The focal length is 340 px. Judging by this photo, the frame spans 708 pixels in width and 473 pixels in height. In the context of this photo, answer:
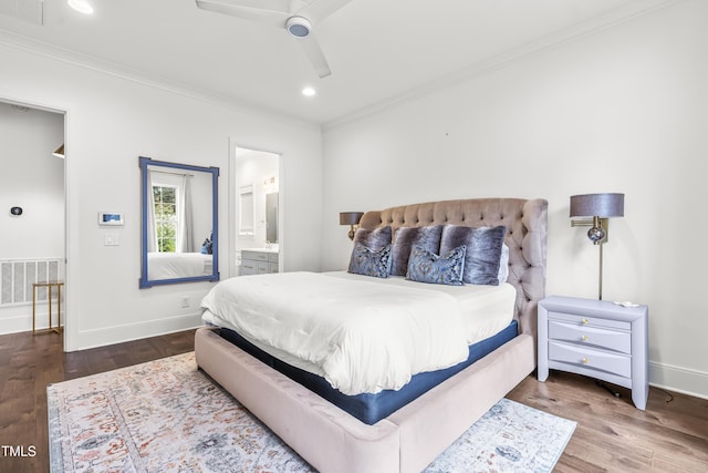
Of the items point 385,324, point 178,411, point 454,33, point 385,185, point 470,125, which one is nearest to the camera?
point 385,324

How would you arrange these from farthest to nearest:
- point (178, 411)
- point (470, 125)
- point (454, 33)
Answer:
point (470, 125)
point (454, 33)
point (178, 411)

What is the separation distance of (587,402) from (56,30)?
4942 mm

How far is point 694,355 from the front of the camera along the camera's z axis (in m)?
2.30

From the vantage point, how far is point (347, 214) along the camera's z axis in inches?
173

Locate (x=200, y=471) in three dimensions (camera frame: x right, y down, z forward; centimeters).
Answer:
(-72, 111, 159)

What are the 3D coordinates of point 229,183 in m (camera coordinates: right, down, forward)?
(-1.57, -0.67, 4.23)

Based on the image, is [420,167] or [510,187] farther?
[420,167]

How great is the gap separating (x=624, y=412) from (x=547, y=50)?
9.34ft

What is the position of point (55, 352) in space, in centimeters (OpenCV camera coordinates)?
(-281, 109, 316)

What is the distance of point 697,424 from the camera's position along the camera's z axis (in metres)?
1.95

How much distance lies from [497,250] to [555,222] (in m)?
0.64

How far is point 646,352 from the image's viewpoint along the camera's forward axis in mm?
2119

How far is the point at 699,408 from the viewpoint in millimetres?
2135

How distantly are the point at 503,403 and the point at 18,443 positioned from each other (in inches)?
110

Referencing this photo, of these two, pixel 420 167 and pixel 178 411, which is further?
pixel 420 167

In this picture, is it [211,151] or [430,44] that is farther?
[211,151]

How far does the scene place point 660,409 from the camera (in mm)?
2129

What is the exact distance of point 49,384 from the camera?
97.7 inches

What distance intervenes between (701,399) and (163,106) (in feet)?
17.4

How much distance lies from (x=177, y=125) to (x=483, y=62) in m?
3.36

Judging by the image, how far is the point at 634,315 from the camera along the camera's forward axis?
6.93 ft

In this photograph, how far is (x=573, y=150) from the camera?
110 inches
